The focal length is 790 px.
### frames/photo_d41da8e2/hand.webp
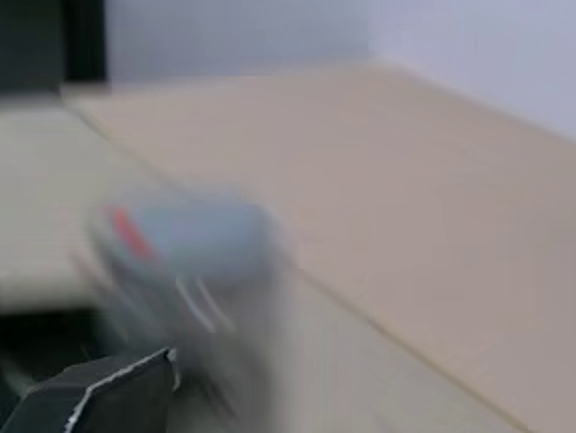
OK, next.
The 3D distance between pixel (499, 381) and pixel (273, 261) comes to 221 millimetres.
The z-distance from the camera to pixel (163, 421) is 98 millimetres.
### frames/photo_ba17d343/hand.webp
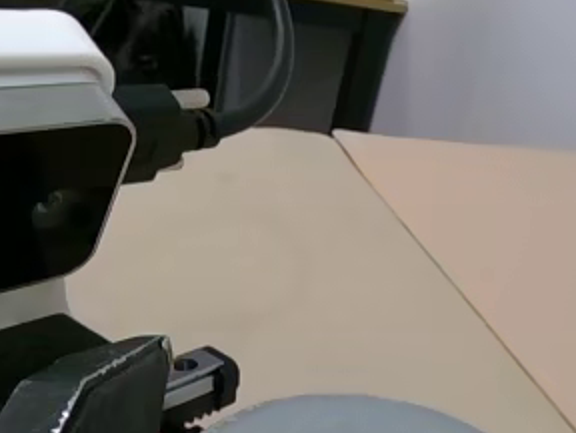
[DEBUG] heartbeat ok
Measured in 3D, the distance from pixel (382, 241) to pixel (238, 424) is 468 millimetres.
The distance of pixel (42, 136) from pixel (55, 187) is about 12 millimetres.
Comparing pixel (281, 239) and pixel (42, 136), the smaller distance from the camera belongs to pixel (42, 136).
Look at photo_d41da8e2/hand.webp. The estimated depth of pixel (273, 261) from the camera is 239 millimetres.
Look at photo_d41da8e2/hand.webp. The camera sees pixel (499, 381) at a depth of 411 millimetres.
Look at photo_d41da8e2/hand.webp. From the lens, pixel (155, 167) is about 643 millimetres away.
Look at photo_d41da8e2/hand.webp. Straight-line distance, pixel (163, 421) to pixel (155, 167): 556 millimetres.
